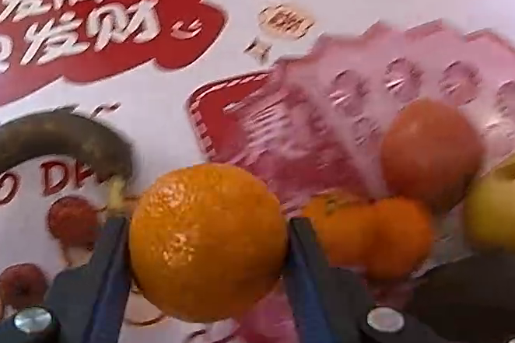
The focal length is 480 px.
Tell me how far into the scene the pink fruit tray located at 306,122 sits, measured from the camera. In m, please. Close to 0.282 m.
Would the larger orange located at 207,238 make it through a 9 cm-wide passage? yes
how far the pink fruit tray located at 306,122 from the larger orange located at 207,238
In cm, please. Straight line: 19.3 cm.
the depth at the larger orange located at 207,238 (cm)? The camera is 10.0 cm from the larger orange located at 207,238.
